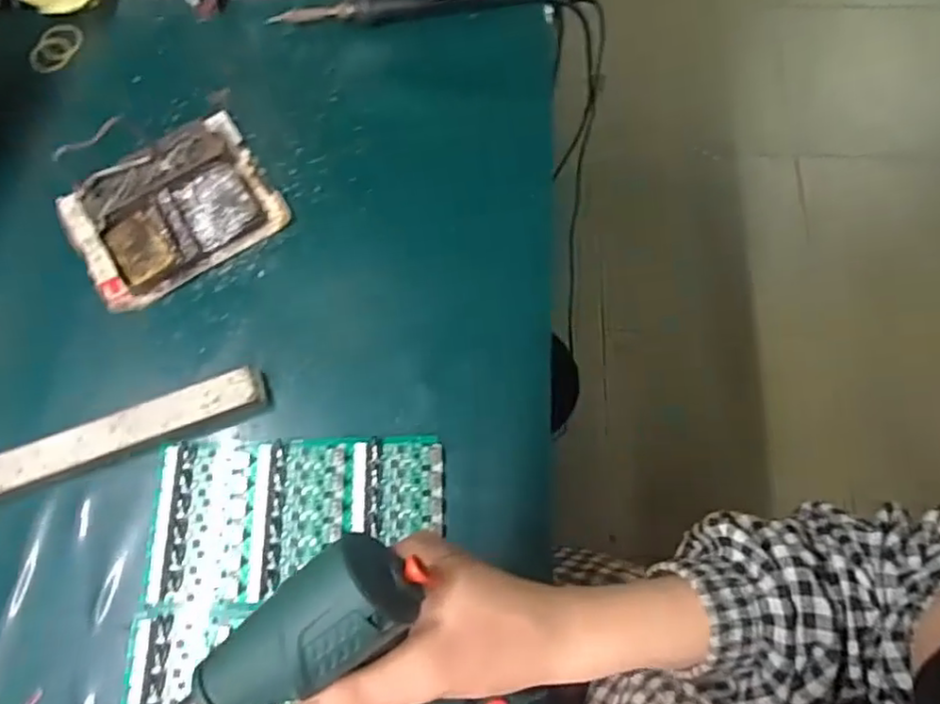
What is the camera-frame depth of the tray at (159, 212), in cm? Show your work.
Edge pixels: (81, 259), (256, 161)
True size parallel to the image plane ≈ 15.1 cm
Size in the image = √((256 - 81)² + (259 - 161)²) = 201 px
Focal length ≈ 640 px
Depth = focal length × true size / size in the image = 640 × 15.1 / 201 = 48.1 cm
